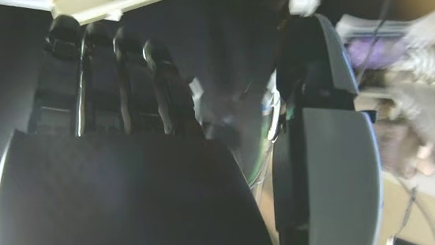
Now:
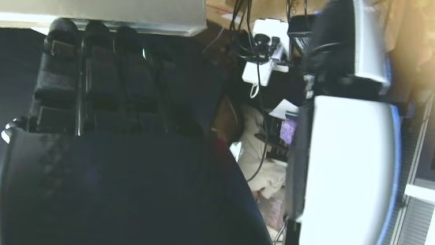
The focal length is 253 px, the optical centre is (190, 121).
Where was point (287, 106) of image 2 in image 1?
[347, 21]
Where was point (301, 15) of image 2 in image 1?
out of view
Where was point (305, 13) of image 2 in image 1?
out of view
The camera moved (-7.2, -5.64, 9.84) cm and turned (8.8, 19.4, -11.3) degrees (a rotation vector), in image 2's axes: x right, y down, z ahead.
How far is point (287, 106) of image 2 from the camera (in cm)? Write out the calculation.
Same point in image 1: (347, 21)
Lens distortion: too large to triangulate
Depth ≈ 78.4 cm
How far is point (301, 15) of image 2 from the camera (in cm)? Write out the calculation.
Same point in image 1: out of view, so can't triangulate
Depth ≈ 54.4 cm
